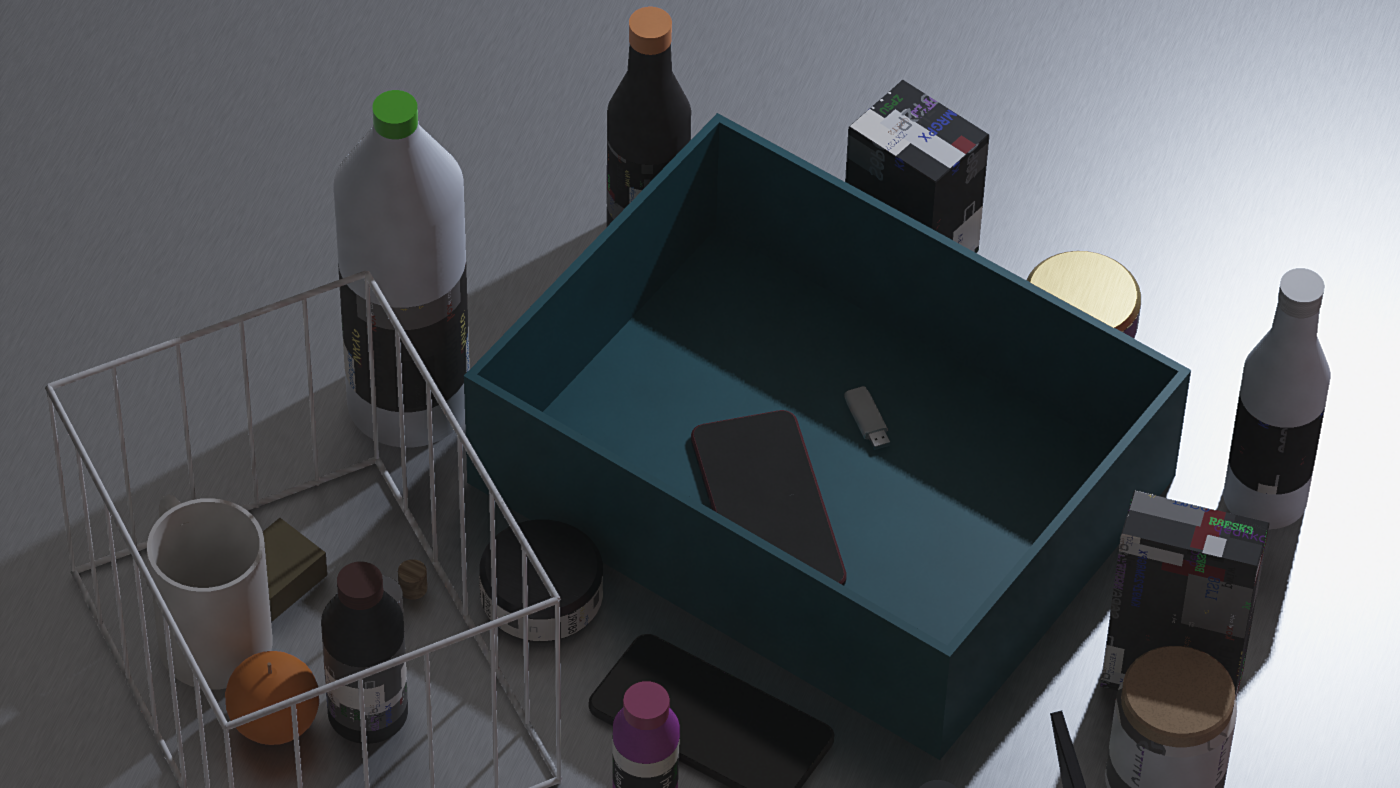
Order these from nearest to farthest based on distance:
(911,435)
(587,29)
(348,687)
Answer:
(348,687)
(911,435)
(587,29)

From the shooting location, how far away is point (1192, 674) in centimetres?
323.9

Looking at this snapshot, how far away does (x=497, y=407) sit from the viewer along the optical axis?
337.2 cm

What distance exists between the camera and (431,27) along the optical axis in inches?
147.13

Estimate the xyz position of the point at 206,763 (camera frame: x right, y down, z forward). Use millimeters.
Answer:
(-320, 239, 3190)

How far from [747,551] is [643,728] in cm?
15.1

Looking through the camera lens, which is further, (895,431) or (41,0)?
(41,0)

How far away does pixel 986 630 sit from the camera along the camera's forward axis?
3.272 meters

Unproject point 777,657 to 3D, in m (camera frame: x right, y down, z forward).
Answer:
(0.053, 0.180, 3.365)

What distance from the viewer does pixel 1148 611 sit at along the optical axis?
3285 millimetres

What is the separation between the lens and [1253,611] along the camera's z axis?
330.9 centimetres

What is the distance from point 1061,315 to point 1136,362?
0.063 metres

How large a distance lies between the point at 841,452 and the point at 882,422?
0.037 meters

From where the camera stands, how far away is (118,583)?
3266 millimetres

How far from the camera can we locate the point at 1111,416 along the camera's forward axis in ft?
11.377

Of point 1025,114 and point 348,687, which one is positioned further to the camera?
point 1025,114

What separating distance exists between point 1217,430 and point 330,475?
630mm
